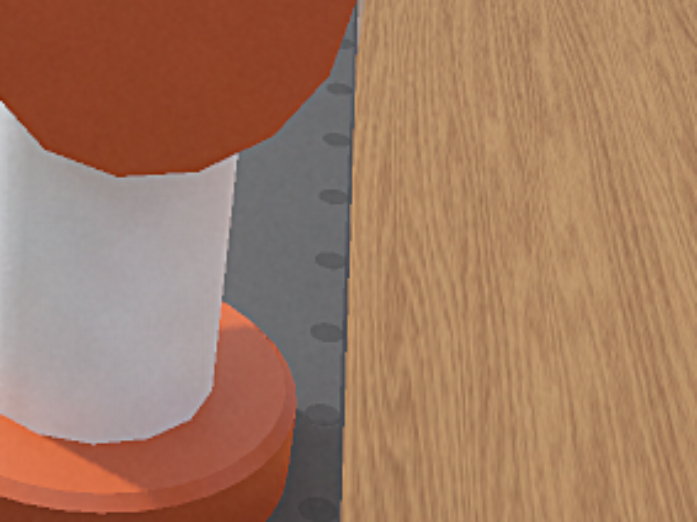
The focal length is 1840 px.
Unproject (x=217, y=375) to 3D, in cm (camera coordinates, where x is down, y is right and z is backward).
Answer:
(3.7, -4.3, -60.3)

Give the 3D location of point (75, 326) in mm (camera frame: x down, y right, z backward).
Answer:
(20, -81, -542)

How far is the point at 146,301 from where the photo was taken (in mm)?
542

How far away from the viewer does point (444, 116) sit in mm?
2334

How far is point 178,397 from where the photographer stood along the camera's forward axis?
1.875 ft

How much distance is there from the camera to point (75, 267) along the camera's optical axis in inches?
20.93

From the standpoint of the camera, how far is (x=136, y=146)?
49.3cm

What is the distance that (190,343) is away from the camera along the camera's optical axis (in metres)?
0.56

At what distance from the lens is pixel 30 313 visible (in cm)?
54.4

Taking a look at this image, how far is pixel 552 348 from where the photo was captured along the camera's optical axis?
1916 millimetres

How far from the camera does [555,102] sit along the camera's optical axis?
240.8 centimetres
